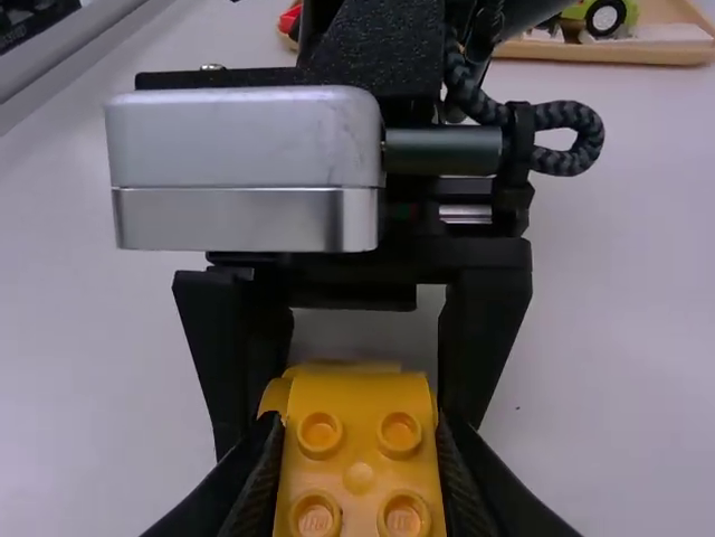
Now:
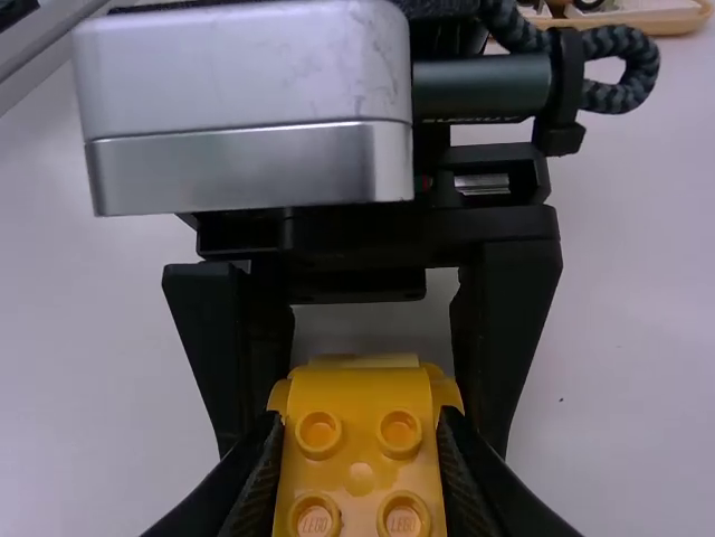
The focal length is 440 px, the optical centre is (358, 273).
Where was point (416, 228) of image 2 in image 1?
moved
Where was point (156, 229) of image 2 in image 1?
hidden
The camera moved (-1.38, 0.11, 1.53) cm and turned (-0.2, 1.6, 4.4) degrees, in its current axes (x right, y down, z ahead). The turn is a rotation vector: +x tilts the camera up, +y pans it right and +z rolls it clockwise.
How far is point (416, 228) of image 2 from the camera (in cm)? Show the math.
Match in image 1: it moved, so can't triangulate
Depth ≈ 10.4 cm
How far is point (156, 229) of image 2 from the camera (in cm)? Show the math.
Match in image 1: hidden, so can't triangulate
Depth ≈ 22.1 cm
